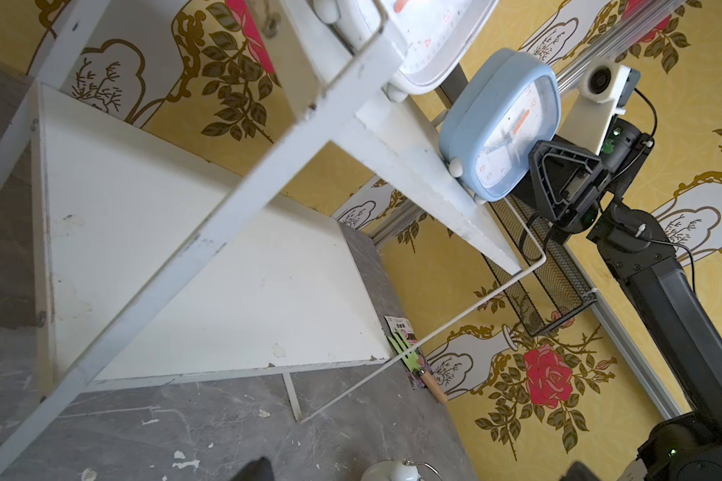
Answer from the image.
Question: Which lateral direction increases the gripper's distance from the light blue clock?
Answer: left

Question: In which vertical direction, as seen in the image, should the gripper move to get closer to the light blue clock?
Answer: up

